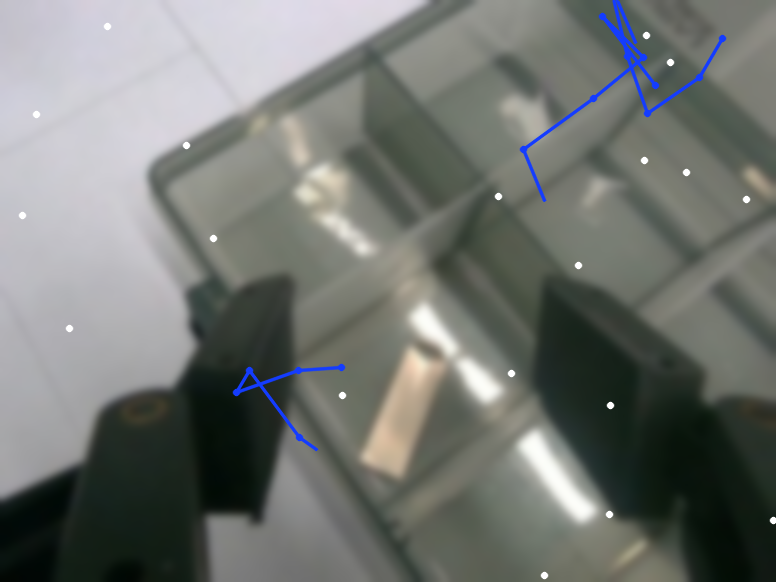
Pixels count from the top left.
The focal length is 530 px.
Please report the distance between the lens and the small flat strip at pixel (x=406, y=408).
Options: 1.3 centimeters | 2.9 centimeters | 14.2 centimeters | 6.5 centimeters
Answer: 14.2 centimeters
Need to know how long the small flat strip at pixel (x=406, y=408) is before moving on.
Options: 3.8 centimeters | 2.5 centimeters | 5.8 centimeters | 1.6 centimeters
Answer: 3.8 centimeters
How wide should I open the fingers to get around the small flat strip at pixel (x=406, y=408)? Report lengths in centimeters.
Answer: 1.2 centimeters.
